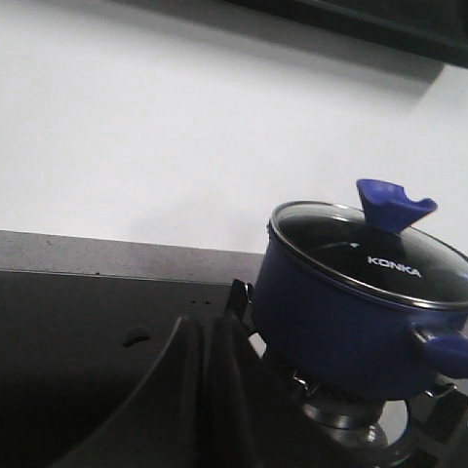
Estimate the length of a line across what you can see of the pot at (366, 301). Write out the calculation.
Physical size ~ 16.1 cm
Edges: (377, 180), (389, 398)
Size in the image = sqrt((389 - 377)**2 + (398 - 180)**2) = 218 px
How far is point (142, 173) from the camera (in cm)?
58.1
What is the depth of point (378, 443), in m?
0.368
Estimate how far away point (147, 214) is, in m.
0.606
